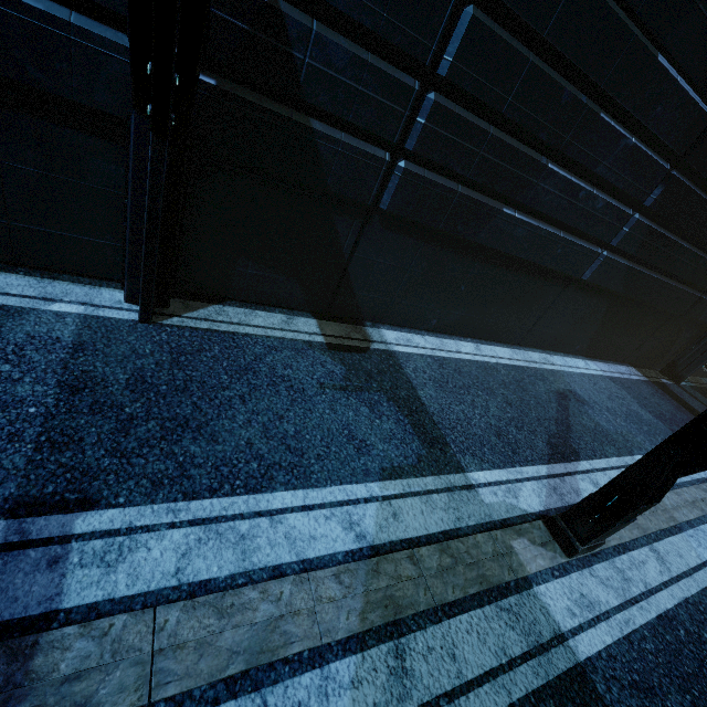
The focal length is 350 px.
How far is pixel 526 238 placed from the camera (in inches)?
284

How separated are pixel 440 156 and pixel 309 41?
2394 mm

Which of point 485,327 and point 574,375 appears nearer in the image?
point 485,327

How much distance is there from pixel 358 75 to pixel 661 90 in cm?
543

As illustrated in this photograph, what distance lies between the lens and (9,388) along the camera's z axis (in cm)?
357

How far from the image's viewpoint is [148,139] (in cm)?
400

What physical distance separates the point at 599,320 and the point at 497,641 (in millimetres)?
9990

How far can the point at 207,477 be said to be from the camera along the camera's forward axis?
3656mm

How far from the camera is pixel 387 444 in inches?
199

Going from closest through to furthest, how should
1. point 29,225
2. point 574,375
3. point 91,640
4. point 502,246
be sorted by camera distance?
point 91,640, point 29,225, point 502,246, point 574,375

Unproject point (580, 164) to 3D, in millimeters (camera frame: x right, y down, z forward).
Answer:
(4147, -3461, 6457)

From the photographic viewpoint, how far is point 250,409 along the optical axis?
4.57 m

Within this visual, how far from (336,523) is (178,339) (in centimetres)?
330

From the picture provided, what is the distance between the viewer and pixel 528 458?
241 inches

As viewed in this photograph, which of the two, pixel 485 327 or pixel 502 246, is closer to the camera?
pixel 502 246

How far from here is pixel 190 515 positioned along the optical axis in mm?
3320

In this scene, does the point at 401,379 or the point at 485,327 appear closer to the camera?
the point at 401,379

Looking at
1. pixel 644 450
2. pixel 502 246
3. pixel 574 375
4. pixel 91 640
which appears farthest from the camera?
pixel 574 375

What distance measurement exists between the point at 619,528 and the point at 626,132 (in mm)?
6682

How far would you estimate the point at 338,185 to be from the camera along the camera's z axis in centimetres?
531

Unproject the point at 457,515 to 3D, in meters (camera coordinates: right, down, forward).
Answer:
(1.35, 2.10, 4.58)

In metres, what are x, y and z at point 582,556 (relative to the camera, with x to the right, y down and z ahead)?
(3.14, 2.78, 4.84)

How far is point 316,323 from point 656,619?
651 centimetres
